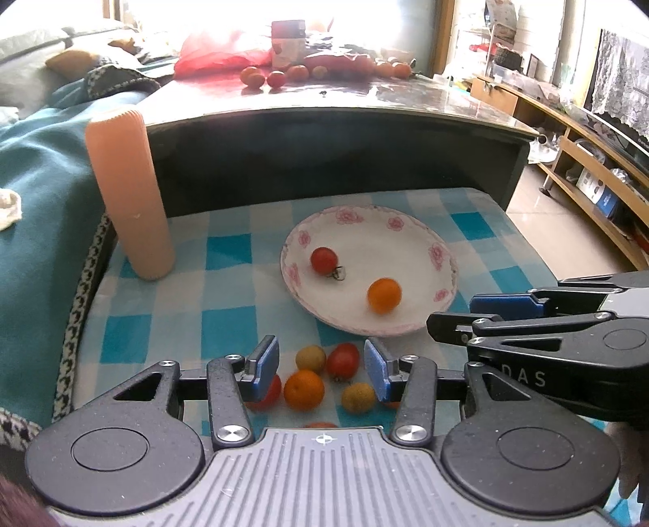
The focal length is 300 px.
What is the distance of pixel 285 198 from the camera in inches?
15.75

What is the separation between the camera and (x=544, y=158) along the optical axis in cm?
105.4

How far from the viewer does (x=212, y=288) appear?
0.998 ft

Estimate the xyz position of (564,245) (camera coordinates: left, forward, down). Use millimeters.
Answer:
(-906, 877, -111)

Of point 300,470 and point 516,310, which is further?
point 516,310

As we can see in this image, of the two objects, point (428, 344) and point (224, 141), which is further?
point (224, 141)

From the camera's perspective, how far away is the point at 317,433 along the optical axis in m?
0.062

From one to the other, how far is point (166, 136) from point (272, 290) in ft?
0.708

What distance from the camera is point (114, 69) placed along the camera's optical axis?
432mm

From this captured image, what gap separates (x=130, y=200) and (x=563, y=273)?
111.8 cm

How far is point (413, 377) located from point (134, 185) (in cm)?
26.2

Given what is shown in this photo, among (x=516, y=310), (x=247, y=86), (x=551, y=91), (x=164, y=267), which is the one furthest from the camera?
(x=551, y=91)

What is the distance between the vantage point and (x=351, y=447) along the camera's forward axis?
0.057 m

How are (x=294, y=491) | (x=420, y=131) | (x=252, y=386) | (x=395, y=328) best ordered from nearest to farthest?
(x=294, y=491) → (x=252, y=386) → (x=395, y=328) → (x=420, y=131)

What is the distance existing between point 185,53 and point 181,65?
0.119 feet

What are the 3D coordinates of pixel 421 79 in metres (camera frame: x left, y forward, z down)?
(-0.240, 0.605, -0.479)

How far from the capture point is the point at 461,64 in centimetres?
165.9

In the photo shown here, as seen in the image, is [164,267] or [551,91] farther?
[551,91]

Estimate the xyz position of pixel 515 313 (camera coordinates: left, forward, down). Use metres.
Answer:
(-0.119, 0.160, 0.024)

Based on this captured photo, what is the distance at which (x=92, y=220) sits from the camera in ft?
0.902

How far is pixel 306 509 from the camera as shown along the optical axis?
4.0 centimetres

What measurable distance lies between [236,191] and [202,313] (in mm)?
173

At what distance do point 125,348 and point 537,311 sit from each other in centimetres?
33.6
